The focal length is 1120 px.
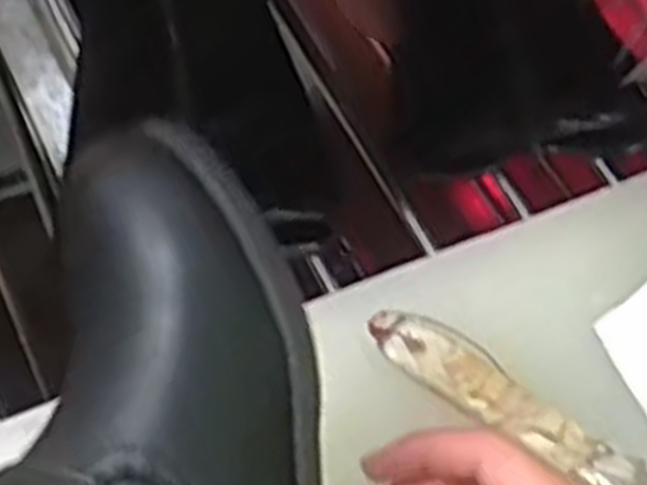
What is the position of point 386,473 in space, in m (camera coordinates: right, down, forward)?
(0.025, 0.092, 0.441)

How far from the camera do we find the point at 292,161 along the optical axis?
2.219 ft

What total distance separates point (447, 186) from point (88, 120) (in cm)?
22.4

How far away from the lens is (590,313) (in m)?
0.554

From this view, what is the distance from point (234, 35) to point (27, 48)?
50.2 centimetres

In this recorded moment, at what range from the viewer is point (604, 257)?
22.66 inches

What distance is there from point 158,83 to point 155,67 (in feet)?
0.037

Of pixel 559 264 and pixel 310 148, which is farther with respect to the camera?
pixel 310 148

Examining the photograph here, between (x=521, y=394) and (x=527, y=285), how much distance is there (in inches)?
3.07

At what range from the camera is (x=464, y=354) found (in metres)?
0.531

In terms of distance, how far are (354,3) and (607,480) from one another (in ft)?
1.243

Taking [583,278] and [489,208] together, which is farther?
[489,208]

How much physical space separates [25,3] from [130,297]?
87.1 centimetres

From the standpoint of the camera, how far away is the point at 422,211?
710 millimetres

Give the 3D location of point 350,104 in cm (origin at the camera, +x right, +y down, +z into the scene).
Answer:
(1.7, -8.9, 72.4)

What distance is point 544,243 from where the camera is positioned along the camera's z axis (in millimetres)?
596

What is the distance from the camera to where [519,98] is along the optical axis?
2.266ft

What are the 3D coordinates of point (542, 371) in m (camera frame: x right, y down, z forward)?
(0.110, 0.065, 0.556)

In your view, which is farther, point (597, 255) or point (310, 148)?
point (310, 148)

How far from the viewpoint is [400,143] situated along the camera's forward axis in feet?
2.350

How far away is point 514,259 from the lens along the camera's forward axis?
0.594 metres
